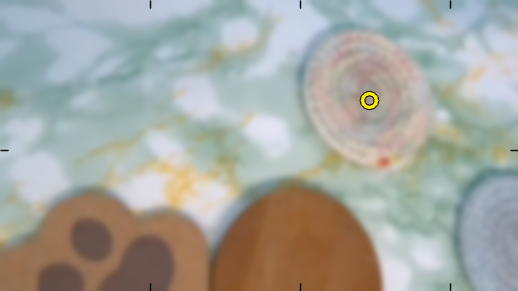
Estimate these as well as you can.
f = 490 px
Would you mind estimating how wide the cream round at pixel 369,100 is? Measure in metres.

0.105m

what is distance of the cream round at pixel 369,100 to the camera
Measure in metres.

0.370m

